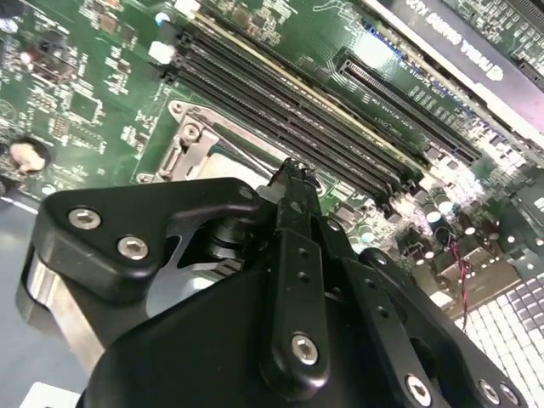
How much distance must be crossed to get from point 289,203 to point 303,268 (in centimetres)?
3.9

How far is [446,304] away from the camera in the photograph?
21.9 cm

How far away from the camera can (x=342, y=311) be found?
0.087 meters

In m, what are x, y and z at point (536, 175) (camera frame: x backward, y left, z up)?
(-0.187, -0.150, 0.015)

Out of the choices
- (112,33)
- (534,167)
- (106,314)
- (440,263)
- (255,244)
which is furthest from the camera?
(440,263)

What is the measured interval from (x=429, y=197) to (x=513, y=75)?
0.117 m

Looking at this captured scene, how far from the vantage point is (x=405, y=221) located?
0.707ft

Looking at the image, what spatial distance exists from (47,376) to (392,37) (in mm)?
378

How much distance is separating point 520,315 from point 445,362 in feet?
0.442

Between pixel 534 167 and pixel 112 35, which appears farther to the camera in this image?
pixel 534 167

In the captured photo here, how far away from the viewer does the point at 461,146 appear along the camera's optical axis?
171 millimetres

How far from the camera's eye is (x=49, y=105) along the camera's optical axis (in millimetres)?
187

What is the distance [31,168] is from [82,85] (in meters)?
0.070

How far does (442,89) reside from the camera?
163 mm

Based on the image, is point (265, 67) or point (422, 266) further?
point (422, 266)

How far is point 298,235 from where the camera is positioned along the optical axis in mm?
98

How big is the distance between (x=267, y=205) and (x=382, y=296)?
0.050 meters

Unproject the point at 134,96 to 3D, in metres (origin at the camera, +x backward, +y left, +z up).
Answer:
(-0.180, 0.073, 0.057)

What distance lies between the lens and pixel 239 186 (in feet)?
0.365

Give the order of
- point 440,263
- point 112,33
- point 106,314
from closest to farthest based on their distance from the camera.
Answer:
point 106,314, point 112,33, point 440,263

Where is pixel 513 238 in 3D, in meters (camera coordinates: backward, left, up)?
(-0.200, -0.146, -0.022)

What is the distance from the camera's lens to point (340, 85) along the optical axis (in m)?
0.167

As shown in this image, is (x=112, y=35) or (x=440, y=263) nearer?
(x=112, y=35)
